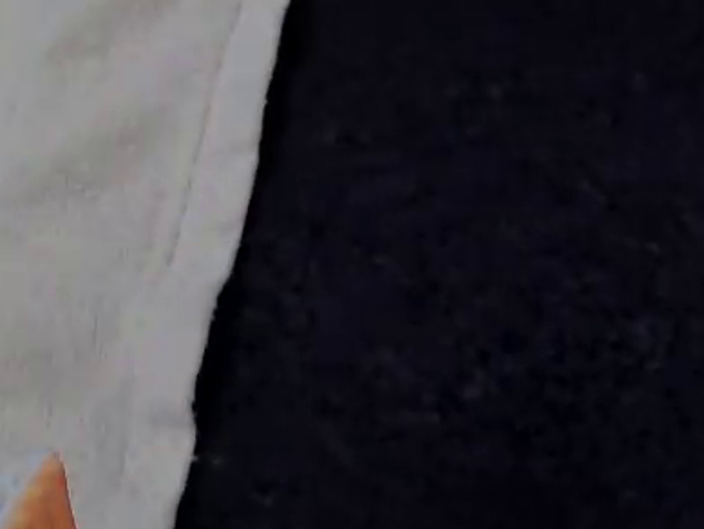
9.7 cm — is the surface at (261, 506) closer than that to the camera? (yes/no)
=> no
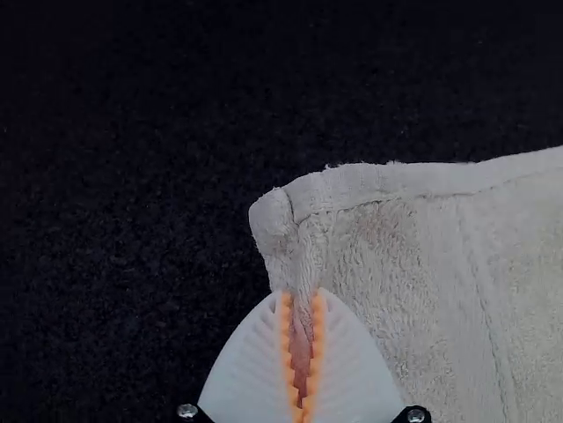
10 cm — is the surface at (249, 35) closer than that to the camera? (yes/no)
=> no
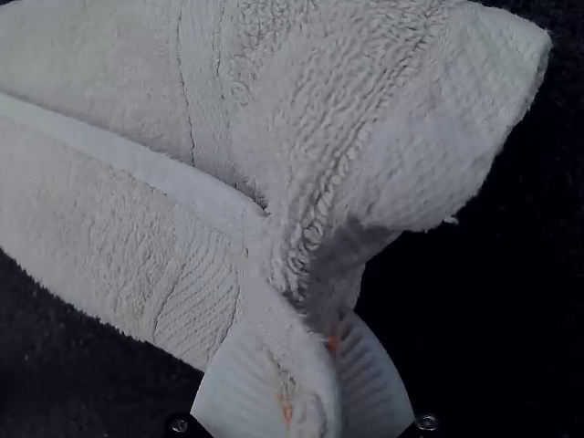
8 cm — is the surface at (180, 376) closer than that to the camera? (yes/no)
=> no
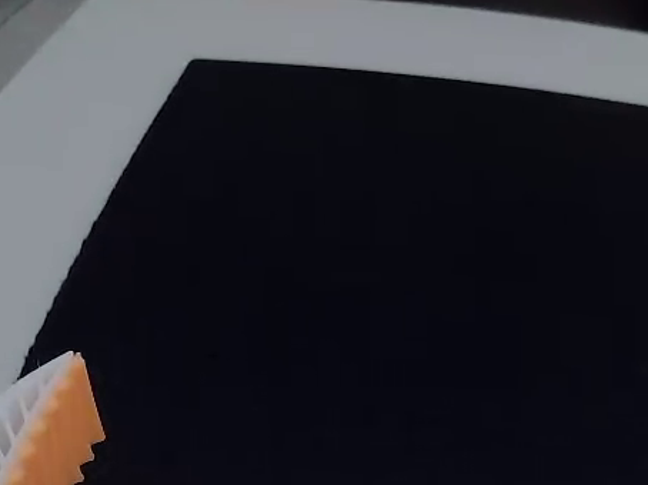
140 cm — is the surface at (644, 104) closer than that to the camera? (yes/no)
=> yes
